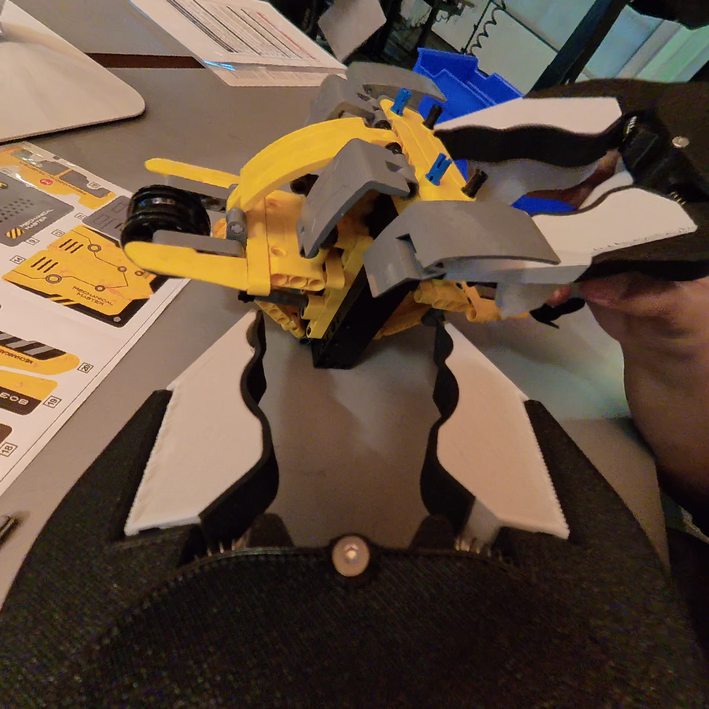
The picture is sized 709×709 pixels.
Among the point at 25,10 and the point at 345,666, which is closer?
the point at 345,666

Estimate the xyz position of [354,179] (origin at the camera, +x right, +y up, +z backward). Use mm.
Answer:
(0, 54, -99)

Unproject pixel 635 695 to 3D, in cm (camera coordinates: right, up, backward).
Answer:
(3.4, -4.1, -4.0)

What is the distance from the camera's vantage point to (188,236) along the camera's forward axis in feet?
0.385

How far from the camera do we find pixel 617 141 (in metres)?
0.148

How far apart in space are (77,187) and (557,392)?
1.259ft

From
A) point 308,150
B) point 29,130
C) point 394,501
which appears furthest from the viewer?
point 29,130

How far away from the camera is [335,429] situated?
18.1 cm

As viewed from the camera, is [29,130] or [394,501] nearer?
[394,501]

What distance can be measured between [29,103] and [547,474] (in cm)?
34.2

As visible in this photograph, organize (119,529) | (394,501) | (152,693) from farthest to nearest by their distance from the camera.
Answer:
(394,501), (119,529), (152,693)

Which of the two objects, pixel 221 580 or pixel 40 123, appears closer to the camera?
pixel 221 580

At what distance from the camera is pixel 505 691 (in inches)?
1.57

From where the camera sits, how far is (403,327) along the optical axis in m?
0.197

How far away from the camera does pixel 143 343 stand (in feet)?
0.535

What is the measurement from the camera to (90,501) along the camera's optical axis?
2.54 inches

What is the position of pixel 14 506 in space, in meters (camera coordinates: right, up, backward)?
(-0.120, -0.053, -0.116)

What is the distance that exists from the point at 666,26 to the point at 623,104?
7216 mm

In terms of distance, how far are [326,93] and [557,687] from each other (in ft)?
0.566

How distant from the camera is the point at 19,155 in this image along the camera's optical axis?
0.189 meters

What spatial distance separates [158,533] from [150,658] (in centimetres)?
2.1

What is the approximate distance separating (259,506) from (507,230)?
104 mm

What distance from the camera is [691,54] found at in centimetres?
411.7
